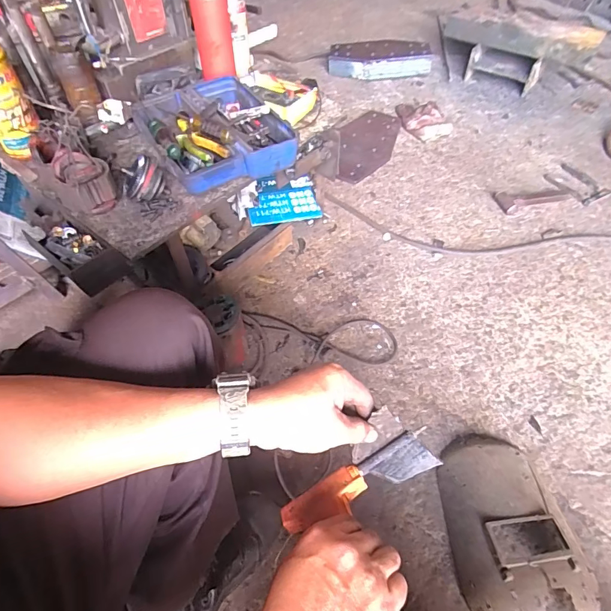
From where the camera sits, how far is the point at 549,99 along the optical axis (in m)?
1.639

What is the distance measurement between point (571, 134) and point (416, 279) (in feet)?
3.097

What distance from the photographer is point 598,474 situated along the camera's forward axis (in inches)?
29.51

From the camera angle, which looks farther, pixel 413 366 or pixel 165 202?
pixel 413 366

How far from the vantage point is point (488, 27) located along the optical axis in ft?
5.344

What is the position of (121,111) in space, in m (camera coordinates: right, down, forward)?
(-0.395, -0.417, 0.878)

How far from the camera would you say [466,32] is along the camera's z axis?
1671 mm

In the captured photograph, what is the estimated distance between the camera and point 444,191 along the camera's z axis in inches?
50.08

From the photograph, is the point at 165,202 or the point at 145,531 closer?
the point at 145,531

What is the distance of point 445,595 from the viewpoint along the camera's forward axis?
643 millimetres

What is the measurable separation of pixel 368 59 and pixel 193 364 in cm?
173.0

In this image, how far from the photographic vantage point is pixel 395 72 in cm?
170.9

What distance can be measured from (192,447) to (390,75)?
5.932 feet

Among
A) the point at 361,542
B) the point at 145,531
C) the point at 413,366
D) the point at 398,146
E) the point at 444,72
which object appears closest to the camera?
the point at 361,542

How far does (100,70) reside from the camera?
0.864 meters

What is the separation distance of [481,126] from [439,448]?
1236mm

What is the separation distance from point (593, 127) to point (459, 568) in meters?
1.563

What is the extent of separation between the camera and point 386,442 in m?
0.423

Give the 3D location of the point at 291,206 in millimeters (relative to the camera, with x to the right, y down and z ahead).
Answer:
(-36, -253, 1044)

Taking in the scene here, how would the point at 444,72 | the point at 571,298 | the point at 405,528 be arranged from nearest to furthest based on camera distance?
the point at 405,528 < the point at 571,298 < the point at 444,72

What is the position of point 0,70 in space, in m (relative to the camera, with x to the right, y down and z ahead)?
(-0.520, -0.400, 0.697)

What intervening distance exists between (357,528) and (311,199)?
0.854m
